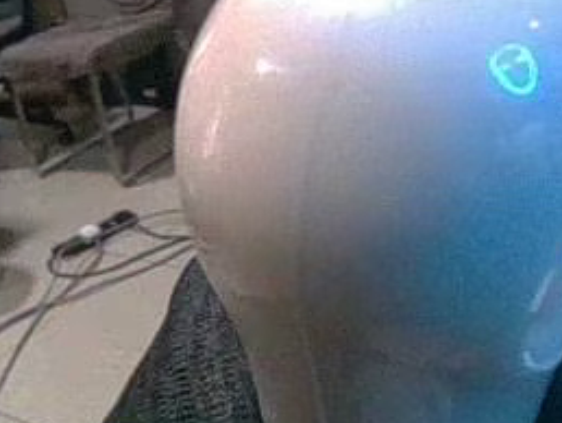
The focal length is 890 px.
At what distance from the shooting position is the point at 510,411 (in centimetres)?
5.9

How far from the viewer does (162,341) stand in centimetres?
7.2

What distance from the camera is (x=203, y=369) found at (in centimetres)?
6.7

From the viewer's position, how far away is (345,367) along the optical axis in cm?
5.6

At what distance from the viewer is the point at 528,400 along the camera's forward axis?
0.195 ft

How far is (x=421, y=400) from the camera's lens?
5.7 centimetres
